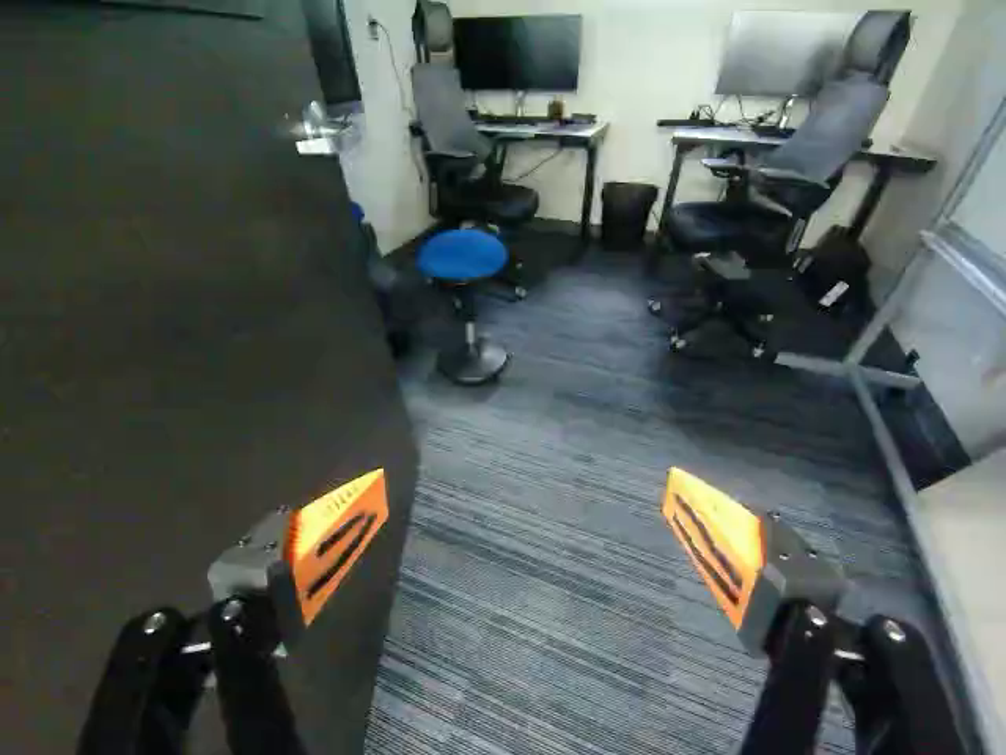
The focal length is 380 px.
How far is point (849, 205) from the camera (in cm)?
218.0
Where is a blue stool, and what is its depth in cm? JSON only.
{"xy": [461, 254], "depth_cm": 133.5}
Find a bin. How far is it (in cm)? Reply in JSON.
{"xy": [629, 213], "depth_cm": 250.3}
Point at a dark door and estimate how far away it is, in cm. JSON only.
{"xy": [175, 345], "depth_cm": 36.4}
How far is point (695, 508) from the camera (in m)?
0.153
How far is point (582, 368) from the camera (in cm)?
170.0
